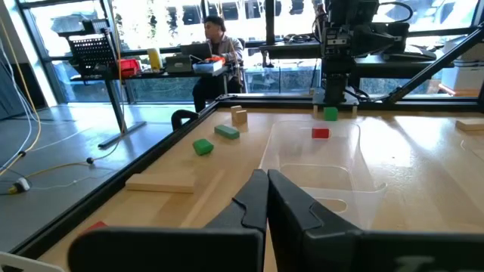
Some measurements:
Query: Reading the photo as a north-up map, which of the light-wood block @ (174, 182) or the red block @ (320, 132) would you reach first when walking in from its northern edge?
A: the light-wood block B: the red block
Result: B
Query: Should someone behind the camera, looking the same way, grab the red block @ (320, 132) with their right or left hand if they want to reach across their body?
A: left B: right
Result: A
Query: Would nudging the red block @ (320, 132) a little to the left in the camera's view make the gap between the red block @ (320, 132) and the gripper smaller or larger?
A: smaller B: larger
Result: A
